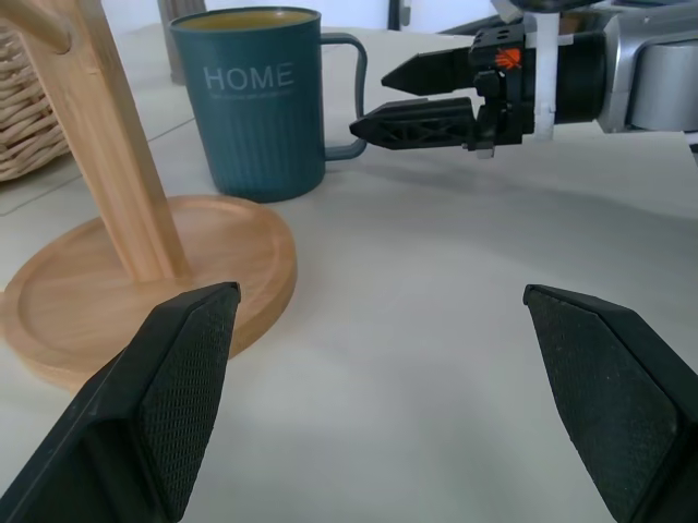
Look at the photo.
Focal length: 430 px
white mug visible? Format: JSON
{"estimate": false}
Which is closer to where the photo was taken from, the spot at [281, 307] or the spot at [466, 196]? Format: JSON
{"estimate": "spot at [281, 307]"}
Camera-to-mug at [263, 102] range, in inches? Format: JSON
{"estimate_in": 8.9}
